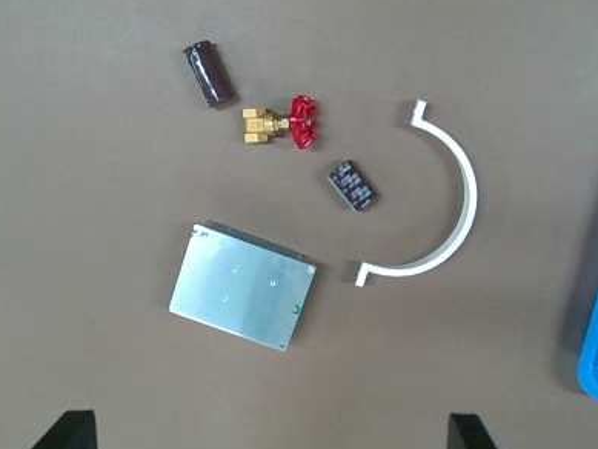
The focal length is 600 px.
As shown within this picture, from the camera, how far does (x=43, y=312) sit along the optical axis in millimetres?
670

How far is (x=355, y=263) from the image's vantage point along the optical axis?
63.6 centimetres

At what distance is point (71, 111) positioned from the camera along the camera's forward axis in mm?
625

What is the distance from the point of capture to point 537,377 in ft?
2.121

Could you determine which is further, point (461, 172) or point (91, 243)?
point (91, 243)

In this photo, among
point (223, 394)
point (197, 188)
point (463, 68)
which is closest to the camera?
point (463, 68)

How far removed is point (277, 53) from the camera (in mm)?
599

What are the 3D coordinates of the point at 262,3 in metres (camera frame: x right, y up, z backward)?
(-0.037, 0.220, -0.591)

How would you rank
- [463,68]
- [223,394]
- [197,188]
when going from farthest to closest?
[223,394], [197,188], [463,68]

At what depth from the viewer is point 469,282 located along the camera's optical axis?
24.84 inches

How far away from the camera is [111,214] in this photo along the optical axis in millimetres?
643

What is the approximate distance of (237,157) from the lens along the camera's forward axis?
62.2 centimetres

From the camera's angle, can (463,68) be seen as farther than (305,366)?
No

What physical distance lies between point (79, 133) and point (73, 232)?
109 mm

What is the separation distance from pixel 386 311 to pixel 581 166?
0.822 ft

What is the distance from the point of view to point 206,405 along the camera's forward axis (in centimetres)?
67.8

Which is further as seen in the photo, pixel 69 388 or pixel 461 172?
pixel 69 388

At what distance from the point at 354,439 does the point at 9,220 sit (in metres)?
0.452

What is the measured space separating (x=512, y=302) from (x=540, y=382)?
9.8 centimetres

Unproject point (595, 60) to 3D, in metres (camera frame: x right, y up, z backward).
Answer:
(0.294, 0.162, -0.580)

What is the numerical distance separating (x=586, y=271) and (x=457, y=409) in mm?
205

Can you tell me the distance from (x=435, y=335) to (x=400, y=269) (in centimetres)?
9.3

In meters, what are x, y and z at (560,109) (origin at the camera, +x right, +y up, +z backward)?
(0.263, 0.115, -0.591)
